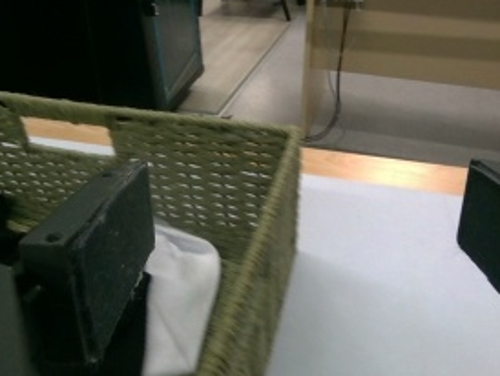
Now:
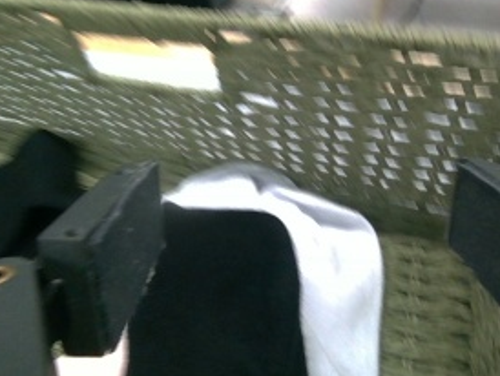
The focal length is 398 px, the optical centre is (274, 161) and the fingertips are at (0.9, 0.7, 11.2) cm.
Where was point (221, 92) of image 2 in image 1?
[116, 156]
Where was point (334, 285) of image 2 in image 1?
[180, 283]
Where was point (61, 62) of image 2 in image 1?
[7, 136]
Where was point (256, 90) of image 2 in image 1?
[138, 156]
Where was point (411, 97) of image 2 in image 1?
[230, 159]
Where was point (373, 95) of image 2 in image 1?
[208, 158]
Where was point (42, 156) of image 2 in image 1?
out of view
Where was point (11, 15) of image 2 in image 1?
out of view
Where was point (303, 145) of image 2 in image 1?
[173, 194]
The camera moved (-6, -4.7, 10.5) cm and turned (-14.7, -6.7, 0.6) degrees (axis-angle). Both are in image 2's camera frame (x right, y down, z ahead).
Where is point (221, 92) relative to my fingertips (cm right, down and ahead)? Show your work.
Same point in image 1: (116, 156)
Lens distortion: small
With the camera's turn undone = (116, 156) rotated by (14.7, 6.7, -0.6) degrees = (163, 55)
Disparity in x = 163 - 221 = -58 px
Pixels from centre = 163 - 274 = -111 px
Depth = (focal length * move right - pixels from centre * move ahead) / disparity = (398 * (-6) - (-111) * 10.5) / (-58) = (-2388 - (-1165.5)) / (-58) = -1222.5 / (-58) = 21.1 cm
Right of the camera = (x - centre x) * depth / focal length = (221 - 274) * 21.1 / 398 = -2.8 cm
Down from the camera = (y - centre y) * depth / focal length = (92 - 161) * 21.1 / 398 = -3.7 cm
From the fingertips = (right, down, depth) - fingertips = (-2.8, -3.7, 21.1) - (0.9, 0.7, 11.2) = (-3.7, -4.4, 9.9) cm
Would closing now pinch that exact spot? no
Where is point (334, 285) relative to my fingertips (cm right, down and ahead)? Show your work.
Same point in image 1: (180, 283)
Lens distortion: small
With the camera's turn undone = (180, 283) rotated by (14.7, 6.7, -0.6) degrees = (232, 177)
Disparity in y = 177 - 285 = -108 px
Pixels from centre = 177 - 161 = 16 px
Depth = (focal length * move down - pixels from centre * move ahead) / disparity = (398 * (-4.7) - 16 * 10.5) / (-108) = (-1870.6 - 168) / (-108) = -2038.6 / (-108) = 18.9 cm
Right of the camera = (x - centre x) * depth / focal length = (334 - 274) * 18.9 / 398 = 2.8 cm
Down from the camera = (y - centre y) * depth / focal length = (285 - 161) * 18.9 / 398 = 5.9 cm
From the fingertips = (right, down, depth) - fingertips = (2.8, 5.9, 18.9) - (0.9, 0.7, 11.2) = (1.9, 5.2, 7.7) cm
Would closing now pinch that exact spot? no
